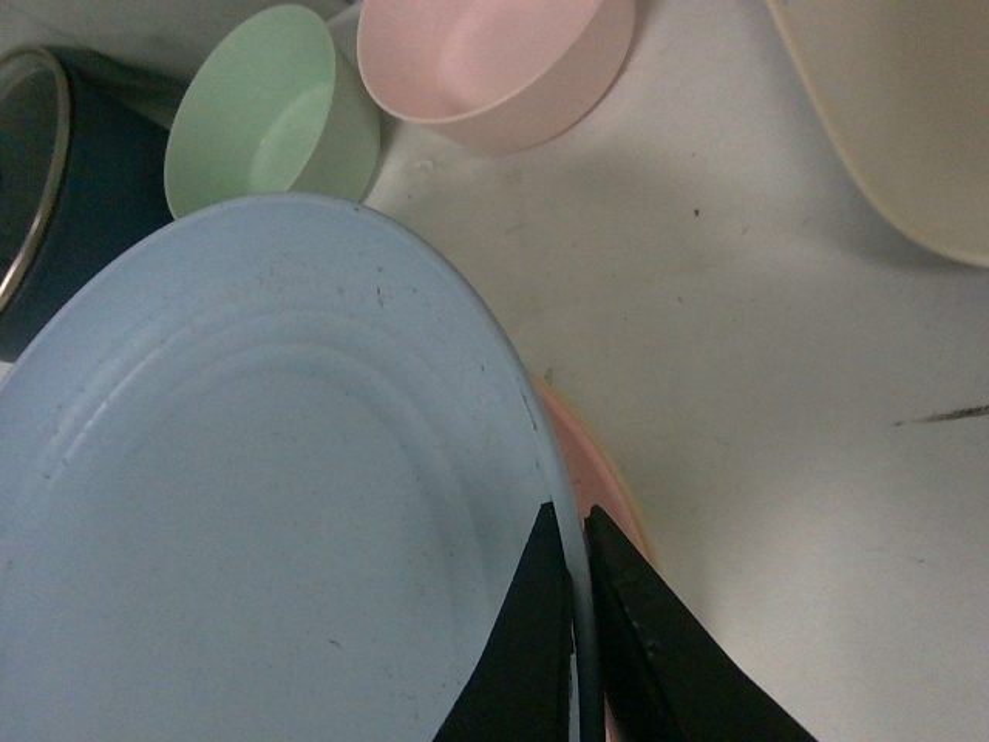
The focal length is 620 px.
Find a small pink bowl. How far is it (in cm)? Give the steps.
Pixel: (487, 61)
Opposite edges: (362, 76), (617, 76)
Size in the image = 617 - 362 = 255 px
True size: about 10.5 cm
Distance from the camera = focal length * true size / size in the image = 620 * 10.5 / 255 = 25.5 cm
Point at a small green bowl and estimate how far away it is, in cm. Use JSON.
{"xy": [269, 115], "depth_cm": 33.1}
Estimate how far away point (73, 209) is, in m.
0.285
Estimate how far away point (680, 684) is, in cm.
6.3
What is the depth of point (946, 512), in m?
0.160
